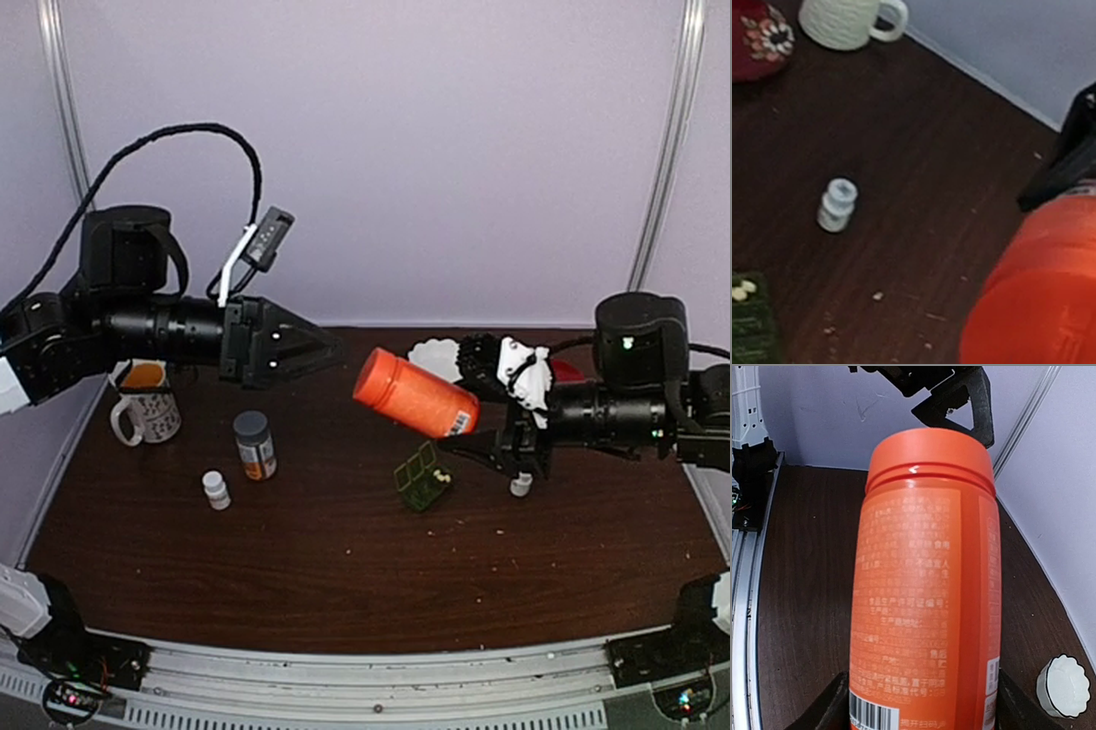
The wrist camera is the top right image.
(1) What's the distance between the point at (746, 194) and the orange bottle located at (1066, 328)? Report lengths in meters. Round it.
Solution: roughly 0.46 metres
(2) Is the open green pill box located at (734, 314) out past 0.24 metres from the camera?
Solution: yes
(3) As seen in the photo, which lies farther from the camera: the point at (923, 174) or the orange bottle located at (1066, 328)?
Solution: the point at (923, 174)
